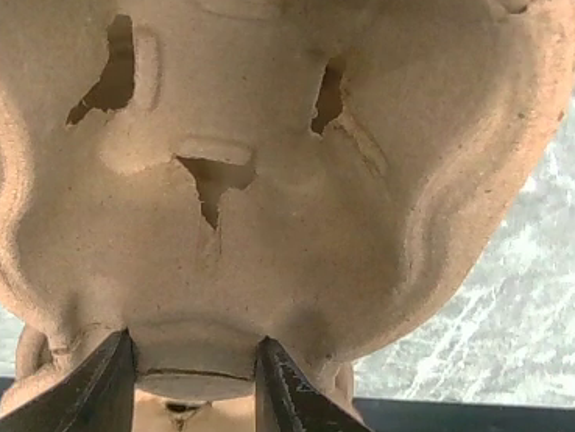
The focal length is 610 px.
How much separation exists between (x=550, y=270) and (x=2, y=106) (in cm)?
26.8

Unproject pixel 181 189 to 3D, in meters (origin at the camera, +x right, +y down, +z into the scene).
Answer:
(-0.026, -0.006, 0.150)

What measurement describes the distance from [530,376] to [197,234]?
23.9 centimetres

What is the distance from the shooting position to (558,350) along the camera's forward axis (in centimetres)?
31.6

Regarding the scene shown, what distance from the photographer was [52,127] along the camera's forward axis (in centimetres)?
11.8

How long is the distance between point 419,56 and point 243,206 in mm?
55

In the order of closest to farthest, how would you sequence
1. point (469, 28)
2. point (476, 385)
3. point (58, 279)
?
point (469, 28)
point (58, 279)
point (476, 385)

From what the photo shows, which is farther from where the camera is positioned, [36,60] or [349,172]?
[349,172]

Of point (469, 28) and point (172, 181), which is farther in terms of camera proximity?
point (172, 181)

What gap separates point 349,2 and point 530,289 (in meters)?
0.218

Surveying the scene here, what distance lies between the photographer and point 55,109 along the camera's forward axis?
11.9cm

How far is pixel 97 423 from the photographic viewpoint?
9.6cm

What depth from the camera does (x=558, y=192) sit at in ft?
0.948

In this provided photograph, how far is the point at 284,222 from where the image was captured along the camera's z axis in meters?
0.152

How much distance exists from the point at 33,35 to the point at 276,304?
0.261 ft

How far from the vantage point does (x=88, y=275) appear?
0.453 feet

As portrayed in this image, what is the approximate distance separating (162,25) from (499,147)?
73 millimetres

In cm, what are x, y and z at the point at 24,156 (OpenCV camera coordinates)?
(-4.8, -1.1, 10.8)

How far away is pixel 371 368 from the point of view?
0.311 metres

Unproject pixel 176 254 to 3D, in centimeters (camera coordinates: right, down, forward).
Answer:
(-2.7, 0.9, 14.6)

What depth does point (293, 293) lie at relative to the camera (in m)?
0.149

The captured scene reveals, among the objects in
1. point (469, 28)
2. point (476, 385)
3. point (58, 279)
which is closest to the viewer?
point (469, 28)
